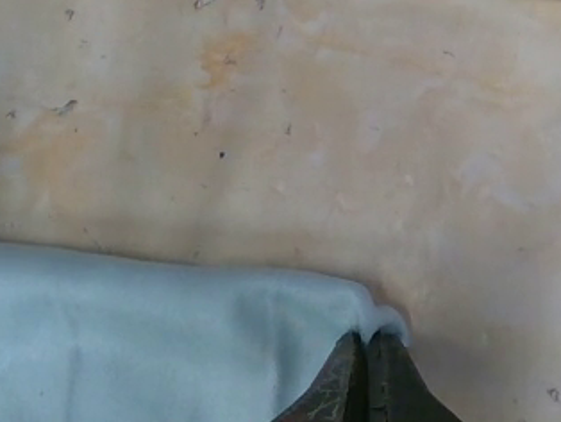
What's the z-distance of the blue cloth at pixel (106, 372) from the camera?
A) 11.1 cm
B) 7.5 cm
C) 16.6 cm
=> C
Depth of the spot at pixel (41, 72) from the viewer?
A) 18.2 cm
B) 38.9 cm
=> A
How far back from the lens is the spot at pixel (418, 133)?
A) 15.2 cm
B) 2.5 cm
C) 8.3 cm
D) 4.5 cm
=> A
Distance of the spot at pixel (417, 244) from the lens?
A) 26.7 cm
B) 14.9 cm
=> B
